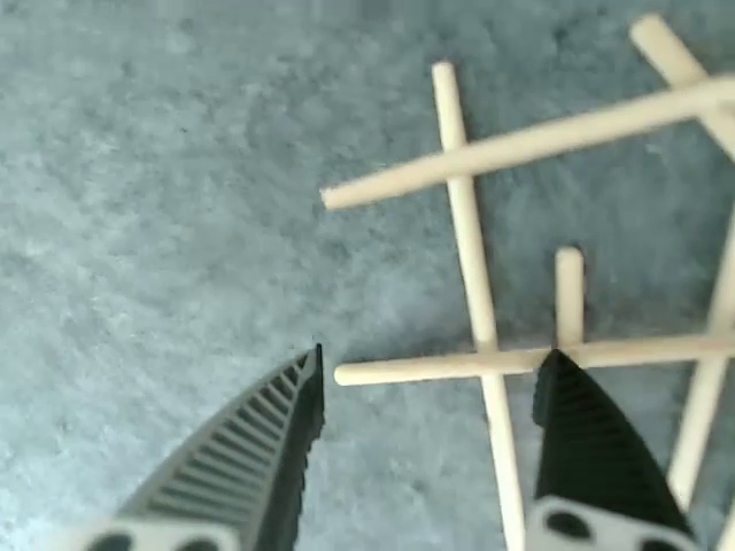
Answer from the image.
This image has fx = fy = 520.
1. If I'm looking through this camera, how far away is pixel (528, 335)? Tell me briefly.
It's roughly 0.129 m from the lens.
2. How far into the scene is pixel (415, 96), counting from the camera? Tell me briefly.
It's 0.117 m away.
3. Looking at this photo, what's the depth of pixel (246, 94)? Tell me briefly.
Close to 0.121 m.
